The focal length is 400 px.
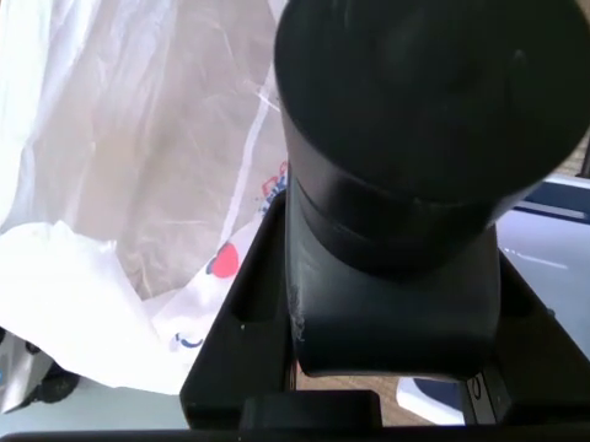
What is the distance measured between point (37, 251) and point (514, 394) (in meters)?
0.262

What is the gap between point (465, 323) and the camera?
0.065 meters

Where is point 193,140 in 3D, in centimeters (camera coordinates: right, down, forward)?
(-8.6, -6.9, 35.0)

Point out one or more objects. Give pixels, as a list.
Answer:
- bag [108,184]

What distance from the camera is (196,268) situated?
33.5 centimetres

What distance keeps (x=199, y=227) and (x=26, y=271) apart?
0.125 m

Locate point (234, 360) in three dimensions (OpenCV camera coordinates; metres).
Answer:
(-0.011, 0.026, 0.076)

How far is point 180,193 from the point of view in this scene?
1.153 feet

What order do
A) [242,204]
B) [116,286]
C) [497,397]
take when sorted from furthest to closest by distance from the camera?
[242,204]
[116,286]
[497,397]

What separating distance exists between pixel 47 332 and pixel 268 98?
8.19 inches

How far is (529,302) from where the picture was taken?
0.083 metres

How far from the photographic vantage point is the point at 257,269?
0.094m

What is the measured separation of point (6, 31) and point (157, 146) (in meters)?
0.134

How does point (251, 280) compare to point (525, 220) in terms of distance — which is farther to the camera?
point (525, 220)

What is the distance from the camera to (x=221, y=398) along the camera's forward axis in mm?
69

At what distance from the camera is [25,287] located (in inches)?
9.72

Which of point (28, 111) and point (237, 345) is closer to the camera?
point (237, 345)

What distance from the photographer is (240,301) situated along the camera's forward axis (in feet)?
0.286
